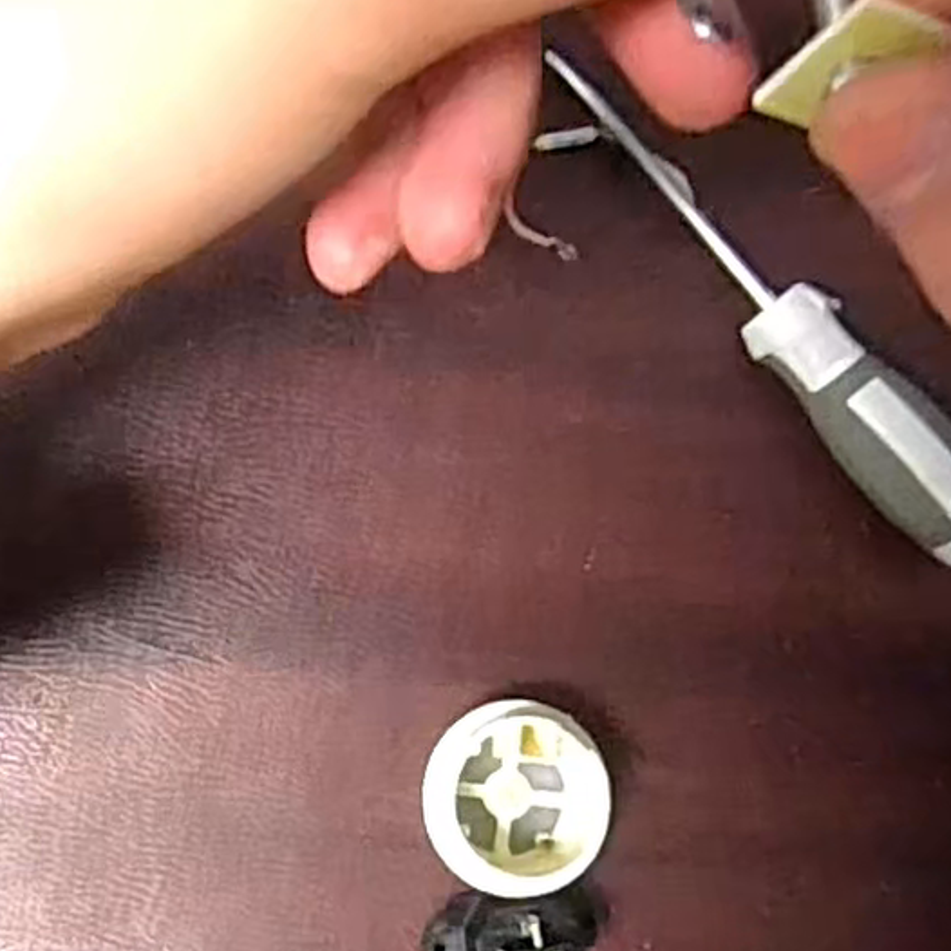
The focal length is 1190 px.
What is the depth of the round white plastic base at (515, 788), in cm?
30.8
